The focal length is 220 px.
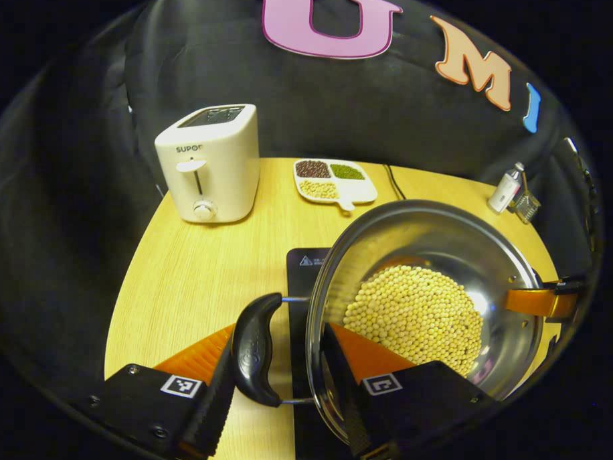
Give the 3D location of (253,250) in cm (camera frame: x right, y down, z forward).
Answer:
(-6.9, 3.1, 27.6)

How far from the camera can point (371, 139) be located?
0.45m

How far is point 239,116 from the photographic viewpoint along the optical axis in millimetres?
245

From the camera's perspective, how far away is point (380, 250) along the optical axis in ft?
0.63

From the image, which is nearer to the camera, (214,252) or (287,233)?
(214,252)

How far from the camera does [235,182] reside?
0.852 feet

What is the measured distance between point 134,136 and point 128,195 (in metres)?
0.17

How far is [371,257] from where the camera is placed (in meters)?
0.19

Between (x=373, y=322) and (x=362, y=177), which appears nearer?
(x=373, y=322)

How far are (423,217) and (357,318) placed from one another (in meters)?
0.12

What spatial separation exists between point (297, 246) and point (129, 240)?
0.48m

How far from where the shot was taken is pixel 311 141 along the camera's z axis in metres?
0.45

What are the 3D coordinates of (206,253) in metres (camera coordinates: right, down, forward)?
(-0.133, 0.035, 0.263)

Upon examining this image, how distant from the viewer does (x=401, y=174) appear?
0.48 m

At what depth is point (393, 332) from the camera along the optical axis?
161 millimetres

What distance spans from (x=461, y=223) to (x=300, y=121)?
1.264ft

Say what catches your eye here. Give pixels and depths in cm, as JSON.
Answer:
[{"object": "steel pot", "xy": [422, 238], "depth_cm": 19.9}, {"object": "white toaster", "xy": [208, 165], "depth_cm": 22.4}, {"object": "black induction cooktop", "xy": [303, 285], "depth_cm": 19.9}]

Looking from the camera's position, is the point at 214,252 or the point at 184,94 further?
the point at 184,94
